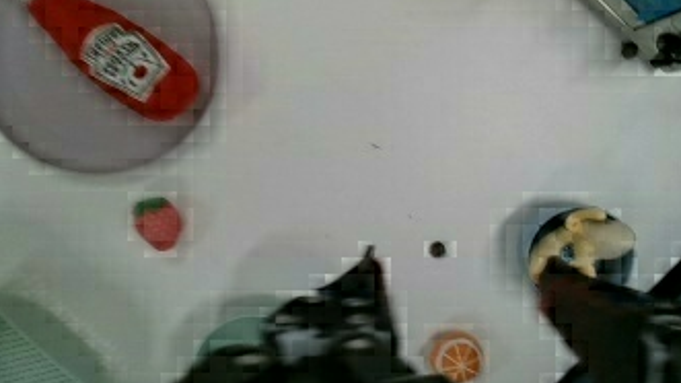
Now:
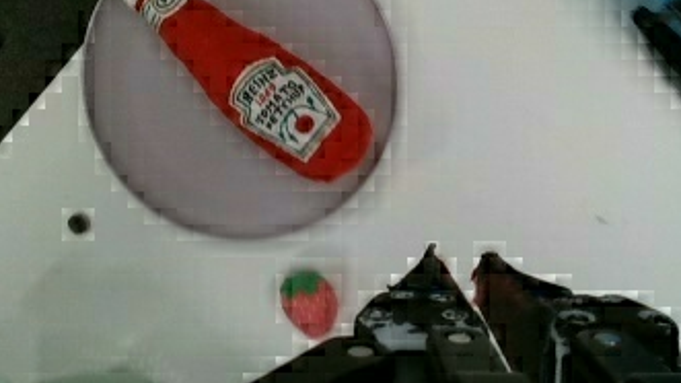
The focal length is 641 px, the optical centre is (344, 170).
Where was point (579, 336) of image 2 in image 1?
on the gripper
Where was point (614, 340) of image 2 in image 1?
on the gripper
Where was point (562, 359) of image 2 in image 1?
on the gripper
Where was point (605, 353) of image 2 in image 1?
on the gripper
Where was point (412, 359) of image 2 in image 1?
on the gripper
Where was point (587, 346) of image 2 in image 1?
on the gripper
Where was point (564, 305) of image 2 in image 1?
on the gripper
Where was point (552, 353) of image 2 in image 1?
on the gripper
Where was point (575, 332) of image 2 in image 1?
on the gripper
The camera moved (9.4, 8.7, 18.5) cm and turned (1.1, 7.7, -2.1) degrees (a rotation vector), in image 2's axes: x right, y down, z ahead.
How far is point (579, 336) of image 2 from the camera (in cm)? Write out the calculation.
Match in image 1: it moves with the camera, so can't triangulate
Depth by eye ≈ 11.8 cm
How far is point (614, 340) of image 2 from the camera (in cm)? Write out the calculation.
Match in image 1: it moves with the camera, so can't triangulate
Depth by eye ≈ 11.5 cm
